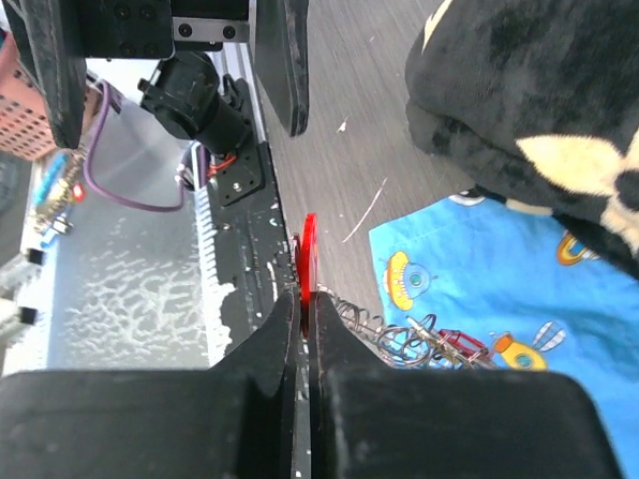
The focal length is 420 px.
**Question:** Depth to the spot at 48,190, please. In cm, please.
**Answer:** 82.0 cm.

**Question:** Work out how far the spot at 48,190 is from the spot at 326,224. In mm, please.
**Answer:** 657 mm.

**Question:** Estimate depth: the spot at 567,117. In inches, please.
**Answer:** 9.0 in.

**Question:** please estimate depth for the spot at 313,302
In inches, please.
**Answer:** 5.1 in.

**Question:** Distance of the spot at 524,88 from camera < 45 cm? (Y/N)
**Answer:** Y.

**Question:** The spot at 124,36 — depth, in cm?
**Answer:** 17.9 cm.

